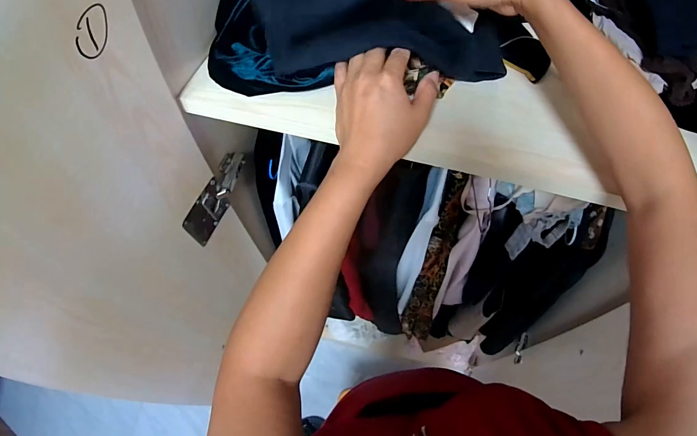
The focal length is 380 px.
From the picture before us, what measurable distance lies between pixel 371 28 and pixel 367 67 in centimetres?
4.7

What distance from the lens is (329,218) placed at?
337 millimetres

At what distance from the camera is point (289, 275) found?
1.076 feet

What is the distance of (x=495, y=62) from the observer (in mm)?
394

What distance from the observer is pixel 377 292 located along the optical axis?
3.199 ft

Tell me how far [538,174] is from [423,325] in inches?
29.83

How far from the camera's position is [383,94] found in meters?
0.33

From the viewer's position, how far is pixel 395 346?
5.597 ft

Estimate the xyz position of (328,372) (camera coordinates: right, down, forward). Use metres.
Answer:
(-0.108, 0.761, 1.757)

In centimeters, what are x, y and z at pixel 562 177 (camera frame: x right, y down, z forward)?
(22.0, -3.7, 34.6)

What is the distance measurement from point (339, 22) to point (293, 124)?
123mm

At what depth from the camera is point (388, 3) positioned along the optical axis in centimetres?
33.9

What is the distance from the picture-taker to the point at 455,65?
384 mm

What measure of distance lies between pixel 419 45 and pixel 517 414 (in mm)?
380

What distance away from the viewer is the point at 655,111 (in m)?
0.22

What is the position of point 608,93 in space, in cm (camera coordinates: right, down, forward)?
(21.4, -9.7, 24.7)
